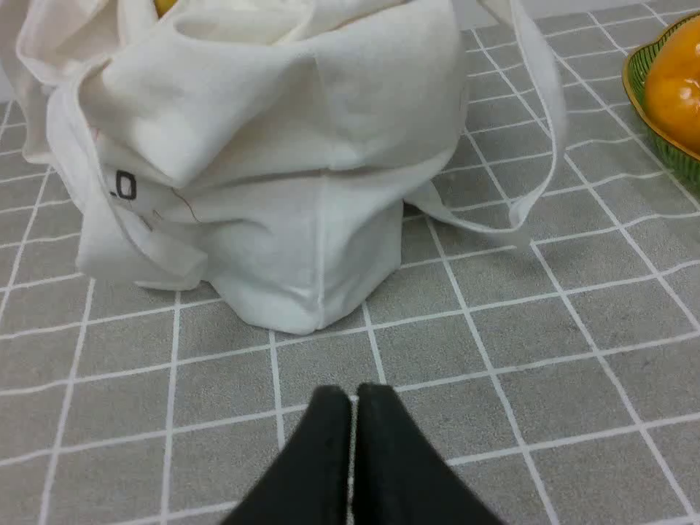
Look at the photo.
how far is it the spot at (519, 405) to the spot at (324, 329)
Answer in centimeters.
10 cm
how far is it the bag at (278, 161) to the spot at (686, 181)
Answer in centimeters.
25 cm
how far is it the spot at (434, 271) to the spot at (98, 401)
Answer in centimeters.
17 cm
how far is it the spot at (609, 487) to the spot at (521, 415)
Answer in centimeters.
4 cm
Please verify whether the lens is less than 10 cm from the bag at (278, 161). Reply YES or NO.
NO
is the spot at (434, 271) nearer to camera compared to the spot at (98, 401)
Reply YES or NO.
NO
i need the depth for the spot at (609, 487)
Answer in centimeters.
24 cm
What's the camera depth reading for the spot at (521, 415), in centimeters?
27 cm
